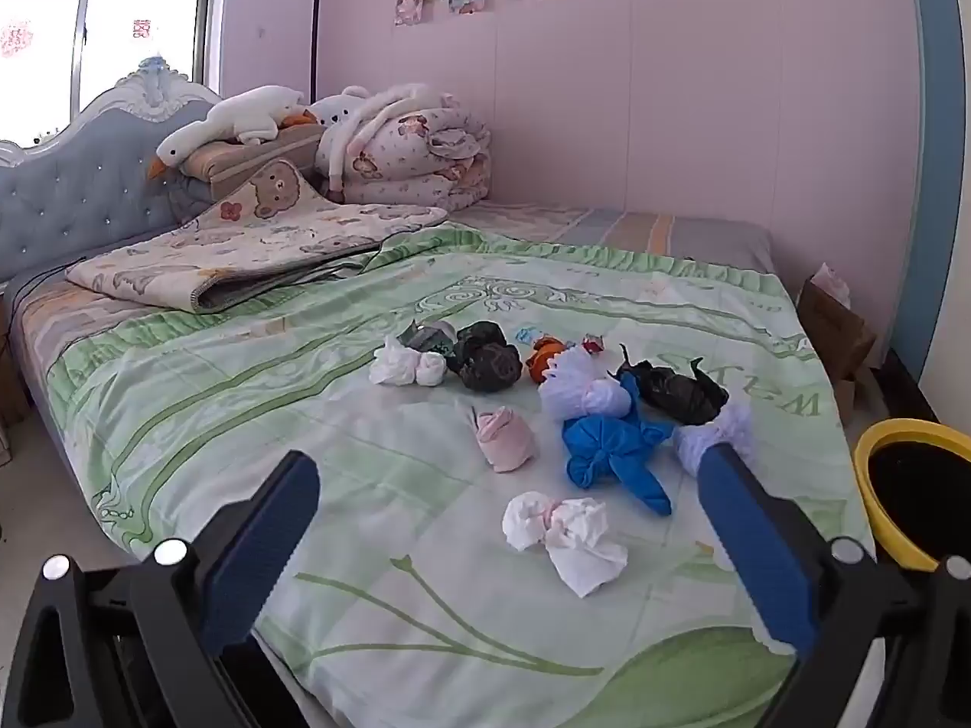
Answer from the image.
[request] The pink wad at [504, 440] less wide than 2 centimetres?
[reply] nope
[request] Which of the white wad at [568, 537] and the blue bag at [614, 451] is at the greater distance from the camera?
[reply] the blue bag
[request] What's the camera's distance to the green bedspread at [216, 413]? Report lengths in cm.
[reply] 40.1 centimetres
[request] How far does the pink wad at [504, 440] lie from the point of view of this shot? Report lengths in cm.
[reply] 35.1 centimetres
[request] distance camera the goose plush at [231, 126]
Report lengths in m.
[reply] 1.512 metres
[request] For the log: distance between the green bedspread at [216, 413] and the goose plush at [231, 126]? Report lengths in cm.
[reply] 161.6 centimetres
